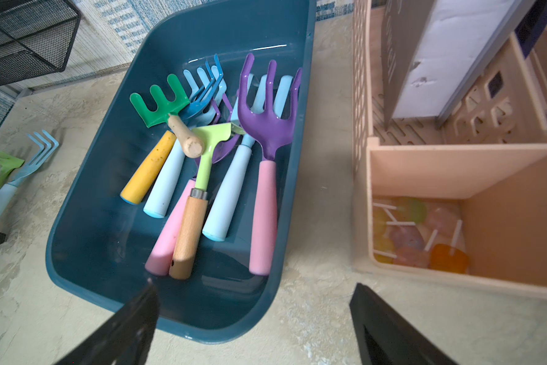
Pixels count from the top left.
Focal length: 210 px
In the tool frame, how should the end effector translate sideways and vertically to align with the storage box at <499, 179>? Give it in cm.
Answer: 15.3 cm right and 3.2 cm up
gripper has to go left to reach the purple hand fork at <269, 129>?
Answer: No
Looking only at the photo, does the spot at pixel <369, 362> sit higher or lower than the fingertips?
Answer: Lower
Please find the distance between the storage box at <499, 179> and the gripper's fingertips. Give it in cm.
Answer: Approximately 16.7 cm
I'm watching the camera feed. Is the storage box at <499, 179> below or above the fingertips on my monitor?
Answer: Above
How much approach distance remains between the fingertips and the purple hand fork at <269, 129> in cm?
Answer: Approximately 17.4 cm
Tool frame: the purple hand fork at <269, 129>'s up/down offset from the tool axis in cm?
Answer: 3.5 cm up
